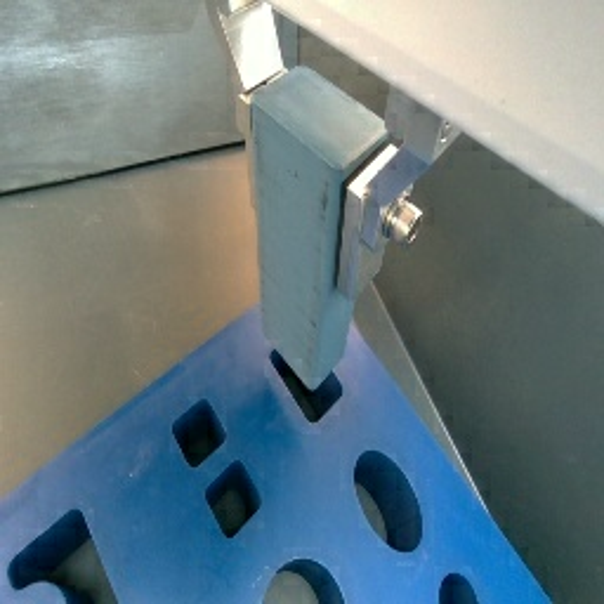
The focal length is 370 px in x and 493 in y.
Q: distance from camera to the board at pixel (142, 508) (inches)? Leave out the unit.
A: 7.1
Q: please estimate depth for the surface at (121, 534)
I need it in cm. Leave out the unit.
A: 17.5
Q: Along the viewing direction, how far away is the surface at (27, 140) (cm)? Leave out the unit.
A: 29.9
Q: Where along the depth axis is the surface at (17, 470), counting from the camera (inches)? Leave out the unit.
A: 8.7
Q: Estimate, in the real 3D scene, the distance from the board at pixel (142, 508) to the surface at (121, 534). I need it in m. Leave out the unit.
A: 0.012
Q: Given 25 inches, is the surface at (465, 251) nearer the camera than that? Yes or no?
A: Yes.
